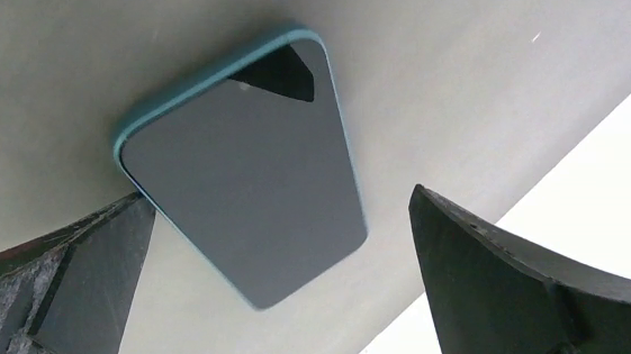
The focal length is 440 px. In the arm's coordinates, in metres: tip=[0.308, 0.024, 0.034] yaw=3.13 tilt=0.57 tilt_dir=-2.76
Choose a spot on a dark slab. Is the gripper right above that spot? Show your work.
Dark slab: at (252, 185)
Going straight down, the gripper lands at: (255, 167)
Error right in the picture ≈ -0.001 m
Error up in the picture ≈ -0.010 m
Picture right, in the arm's axes = (cos(yaw), sin(yaw)) = (cos(3.13), sin(3.13)) = (-1.000, 0.012)
Picture up, in the arm's axes = (-sin(yaw), cos(yaw)) = (-0.012, -1.000)
Move = error right · picture right + error up · picture up = -0.001 · (-1.000, 0.012) + (-0.010) · (-0.012, -1.000) = (0.001, 0.010) m
New position = tip + move = (0.308, 0.024) + (0.001, 0.010) = (0.309, 0.034) m
Distance to move = √(0.001² + 0.010²) = 0.010 m
Lined up (within 0.02 m)? 0.010 < 0.02, so yes
